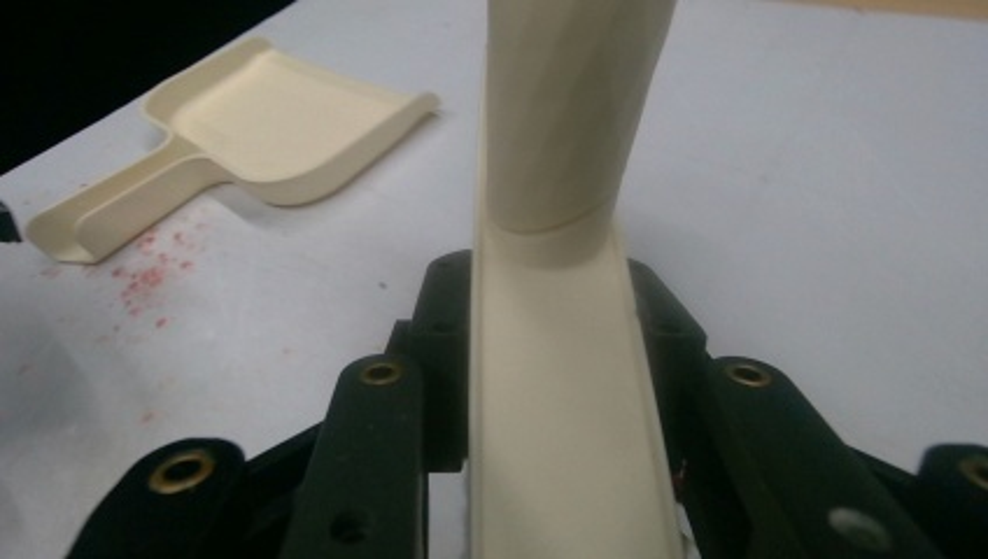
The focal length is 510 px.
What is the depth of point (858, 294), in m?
0.168
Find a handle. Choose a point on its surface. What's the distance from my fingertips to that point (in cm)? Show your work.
Where the fingertips would meet: pixel (533, 308), depth ≈ 11.2 cm
Handle: pixel (87, 227), depth ≈ 23.5 cm
Forward = object depth − fingertip depth = 23.5 − 11.2 = 12.3 cm
Right of the fingertips ≈ -19.8 cm
Down from the fingertips ≈ -3.1 cm
Distance = √(forward² + right² + down²) = √(12.3² + (-19.8)² + (-3.1)²) = 23.5 cm
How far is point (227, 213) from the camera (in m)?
0.253
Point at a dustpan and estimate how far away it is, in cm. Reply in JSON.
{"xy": [276, 126], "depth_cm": 29.7}
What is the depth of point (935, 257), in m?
0.172
